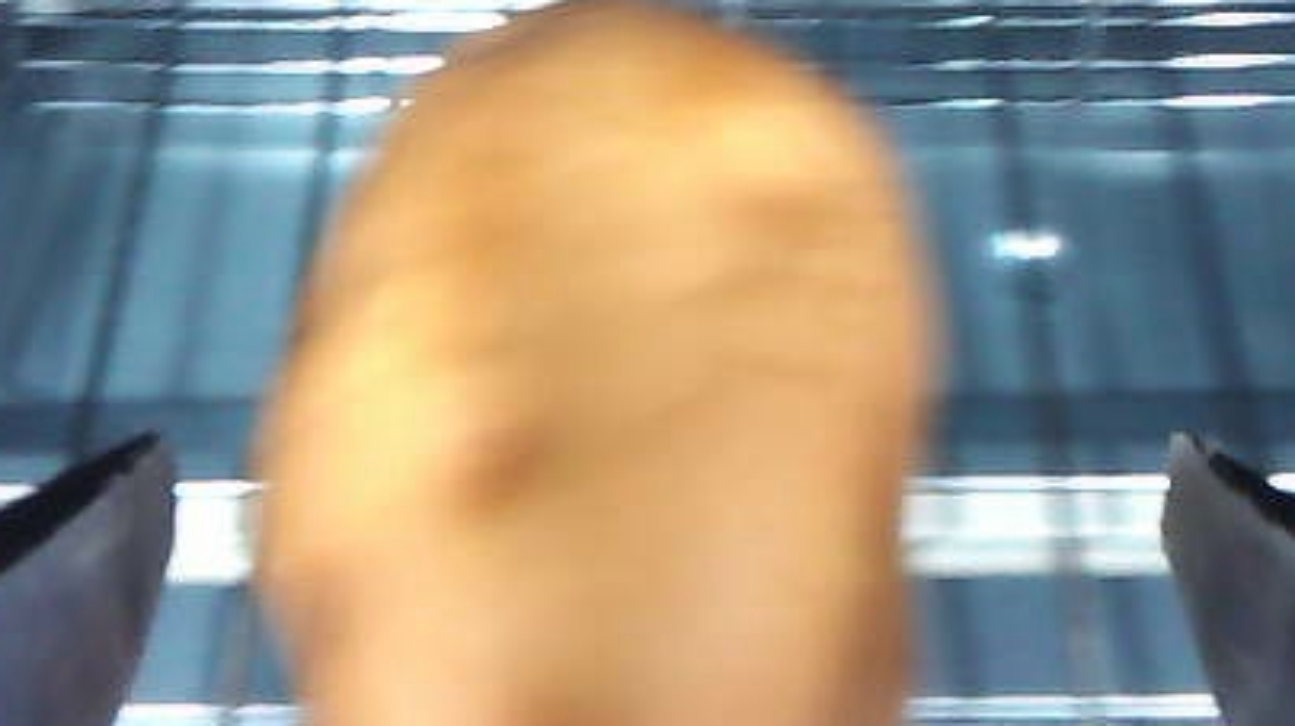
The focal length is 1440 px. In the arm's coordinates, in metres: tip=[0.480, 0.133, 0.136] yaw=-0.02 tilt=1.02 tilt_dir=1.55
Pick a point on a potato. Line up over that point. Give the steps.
Potato: at (612, 455)
Going straight down, the gripper lands at: (695, 483)
Error right in the picture: about -0.008 m
Error up in the picture: about 0.003 m
Picture right, in the arm's axes = (cos(yaw), sin(yaw)) = (cos(-0.02), sin(-0.02)) = (1.000, -0.020)
Picture up, in the arm's axes = (-sin(yaw), cos(yaw)) = (0.020, 1.000)
Move = error right * picture right + error up * picture up = -0.008 * (1.000, -0.020) + 0.003 * (0.020, 1.000) = (-0.008, 0.003) m
Target = tip + move = (0.480, 0.133) + (-0.008, 0.003) = (0.472, 0.136) m
Length of the move = sqrt((-0.008)^2 + 0.003^2) = 0.009 m
Lined up to begin with (within 0.02 m)? 0.009 < 0.02, so yes
